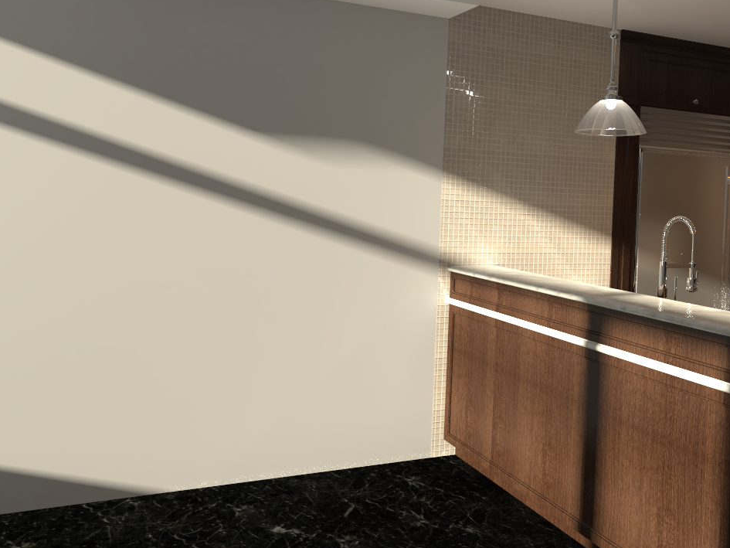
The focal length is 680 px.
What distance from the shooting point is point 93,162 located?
3103 millimetres

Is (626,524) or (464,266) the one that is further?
(464,266)

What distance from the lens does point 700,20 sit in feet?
12.8

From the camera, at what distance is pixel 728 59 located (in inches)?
180

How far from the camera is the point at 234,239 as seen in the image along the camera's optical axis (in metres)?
3.41

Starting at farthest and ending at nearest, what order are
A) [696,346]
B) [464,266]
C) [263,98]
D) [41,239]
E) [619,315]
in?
[464,266] > [263,98] > [41,239] > [619,315] > [696,346]

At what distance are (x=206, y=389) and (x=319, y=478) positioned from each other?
76 centimetres

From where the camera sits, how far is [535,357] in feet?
10.6

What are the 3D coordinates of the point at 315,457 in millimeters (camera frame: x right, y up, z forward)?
(-261, -960, 3723)

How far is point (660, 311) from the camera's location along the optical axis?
2.53m

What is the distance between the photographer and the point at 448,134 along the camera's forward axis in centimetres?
380

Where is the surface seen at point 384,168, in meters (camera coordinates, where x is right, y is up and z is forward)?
(0.11, 0.57, 3.68)

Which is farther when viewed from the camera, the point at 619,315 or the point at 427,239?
the point at 427,239

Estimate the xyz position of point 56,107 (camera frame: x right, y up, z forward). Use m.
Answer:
(-1.38, 0.75, 3.01)

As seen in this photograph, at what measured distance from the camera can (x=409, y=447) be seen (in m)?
3.94

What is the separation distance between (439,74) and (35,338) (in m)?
2.44

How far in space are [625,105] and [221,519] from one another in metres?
2.60

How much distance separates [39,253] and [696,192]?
4036 millimetres

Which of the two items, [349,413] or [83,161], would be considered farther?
[349,413]

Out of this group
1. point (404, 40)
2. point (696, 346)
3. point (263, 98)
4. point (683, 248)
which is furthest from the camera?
point (683, 248)

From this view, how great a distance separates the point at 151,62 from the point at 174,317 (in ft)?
4.01

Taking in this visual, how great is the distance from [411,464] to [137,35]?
2.65 m

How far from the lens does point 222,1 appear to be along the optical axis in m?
3.23
